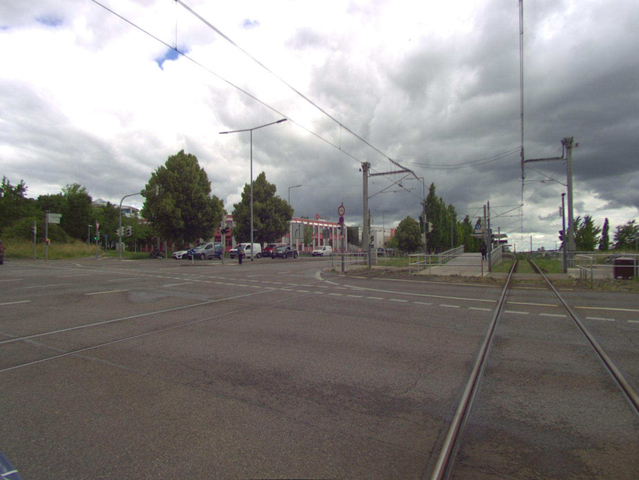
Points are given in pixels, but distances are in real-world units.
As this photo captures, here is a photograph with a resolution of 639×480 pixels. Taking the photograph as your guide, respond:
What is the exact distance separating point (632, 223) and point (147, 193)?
5727 cm

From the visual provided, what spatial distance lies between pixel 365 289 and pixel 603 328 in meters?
9.86

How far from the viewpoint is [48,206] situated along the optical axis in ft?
241

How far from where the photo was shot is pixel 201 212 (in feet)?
153

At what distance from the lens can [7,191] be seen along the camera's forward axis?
173ft

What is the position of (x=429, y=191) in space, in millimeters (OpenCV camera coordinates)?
(15917, -6846, 59551)

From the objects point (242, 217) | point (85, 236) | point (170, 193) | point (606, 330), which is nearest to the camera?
point (606, 330)

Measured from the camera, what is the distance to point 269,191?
6219 centimetres

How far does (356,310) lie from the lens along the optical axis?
11254 mm

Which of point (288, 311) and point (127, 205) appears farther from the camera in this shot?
point (127, 205)

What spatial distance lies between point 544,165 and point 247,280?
2120 cm

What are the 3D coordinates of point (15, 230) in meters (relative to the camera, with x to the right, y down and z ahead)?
(-41.88, -1.32, 52.18)

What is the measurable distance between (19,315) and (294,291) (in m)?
9.49

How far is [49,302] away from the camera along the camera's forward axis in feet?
43.3

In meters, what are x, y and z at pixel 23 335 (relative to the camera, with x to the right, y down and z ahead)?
(-6.16, 1.94, 7.91)

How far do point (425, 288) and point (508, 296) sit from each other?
137 inches

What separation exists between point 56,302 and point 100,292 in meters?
3.39

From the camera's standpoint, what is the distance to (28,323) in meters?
9.43

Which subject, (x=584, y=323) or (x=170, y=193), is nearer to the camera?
(x=584, y=323)

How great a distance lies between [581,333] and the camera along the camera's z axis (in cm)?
798

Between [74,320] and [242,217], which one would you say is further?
[242,217]

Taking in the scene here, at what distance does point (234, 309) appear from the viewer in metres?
11.5

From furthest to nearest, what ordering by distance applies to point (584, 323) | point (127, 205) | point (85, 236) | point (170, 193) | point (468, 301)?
point (85, 236) → point (170, 193) → point (127, 205) → point (468, 301) → point (584, 323)
